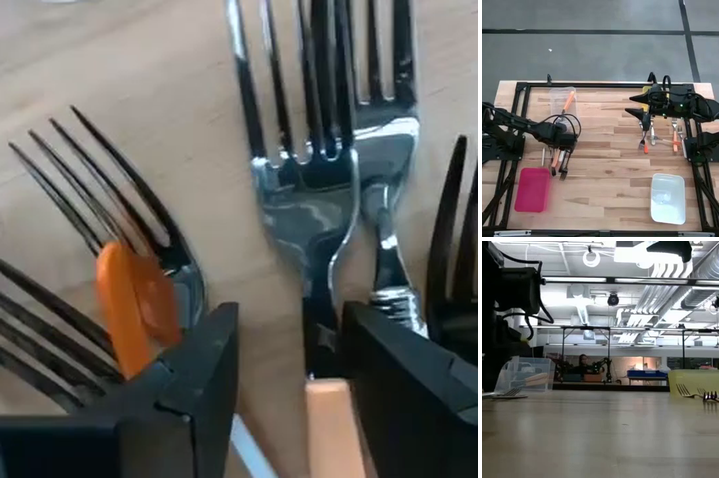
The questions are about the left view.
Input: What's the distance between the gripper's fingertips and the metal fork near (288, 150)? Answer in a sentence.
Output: The gap is 4.2cm.
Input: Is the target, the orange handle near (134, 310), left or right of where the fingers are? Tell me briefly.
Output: Looks like left.
